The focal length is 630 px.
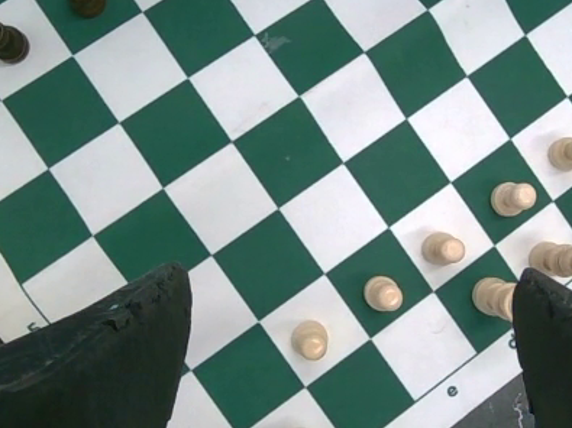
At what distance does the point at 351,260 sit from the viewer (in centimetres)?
29.1

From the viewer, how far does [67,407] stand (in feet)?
0.298

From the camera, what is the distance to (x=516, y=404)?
29.0 centimetres

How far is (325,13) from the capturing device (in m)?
0.295

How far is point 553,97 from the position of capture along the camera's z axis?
0.294 m

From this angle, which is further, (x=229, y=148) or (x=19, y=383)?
(x=229, y=148)

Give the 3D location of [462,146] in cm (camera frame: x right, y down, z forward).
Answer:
(8.5, -3.2, 29.3)

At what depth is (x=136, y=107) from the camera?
293 mm

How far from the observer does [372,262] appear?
291 mm

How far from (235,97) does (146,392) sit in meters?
0.192

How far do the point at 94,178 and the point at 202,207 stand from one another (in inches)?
1.93

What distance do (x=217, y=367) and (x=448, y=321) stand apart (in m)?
0.108

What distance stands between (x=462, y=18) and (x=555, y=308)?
0.217 meters

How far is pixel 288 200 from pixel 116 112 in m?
0.087

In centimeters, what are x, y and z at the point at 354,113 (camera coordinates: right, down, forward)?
(3.3, -4.7, 29.3)

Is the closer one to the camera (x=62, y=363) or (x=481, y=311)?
(x=62, y=363)

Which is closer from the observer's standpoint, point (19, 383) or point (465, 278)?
point (19, 383)

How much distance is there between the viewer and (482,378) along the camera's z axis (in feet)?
0.949

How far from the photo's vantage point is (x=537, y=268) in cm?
28.7

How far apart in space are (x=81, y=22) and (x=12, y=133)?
0.059 meters

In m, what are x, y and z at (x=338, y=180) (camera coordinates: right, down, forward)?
(0.025, -0.016, 0.292)
